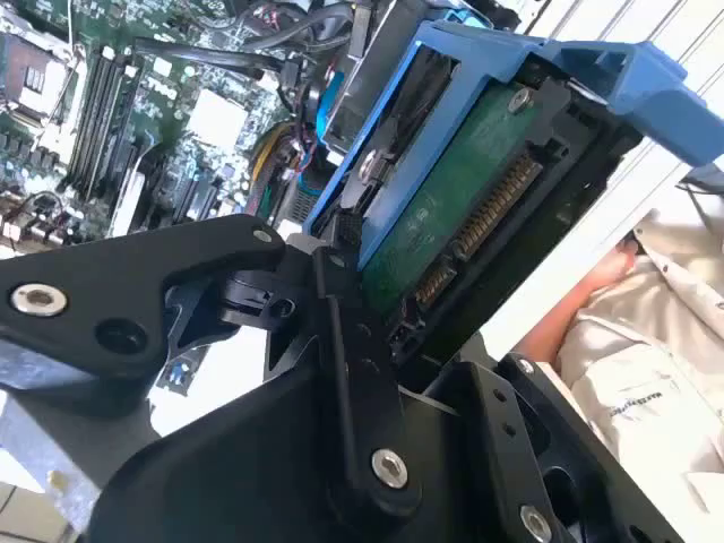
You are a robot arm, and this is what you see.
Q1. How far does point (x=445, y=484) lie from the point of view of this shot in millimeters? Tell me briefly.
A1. Close to 76 millimetres.

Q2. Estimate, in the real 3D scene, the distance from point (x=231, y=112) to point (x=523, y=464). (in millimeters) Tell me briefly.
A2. Estimated: 408 millimetres.

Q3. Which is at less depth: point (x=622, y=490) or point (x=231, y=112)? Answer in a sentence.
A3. Pretty sure it's point (x=622, y=490).

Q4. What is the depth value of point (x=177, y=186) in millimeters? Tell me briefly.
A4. 453 millimetres from the camera.

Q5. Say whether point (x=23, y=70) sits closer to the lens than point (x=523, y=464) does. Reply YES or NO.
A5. NO

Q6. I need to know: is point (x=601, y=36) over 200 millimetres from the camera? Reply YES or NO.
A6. YES

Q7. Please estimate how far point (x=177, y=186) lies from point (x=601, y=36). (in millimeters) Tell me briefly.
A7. Close to 429 millimetres.

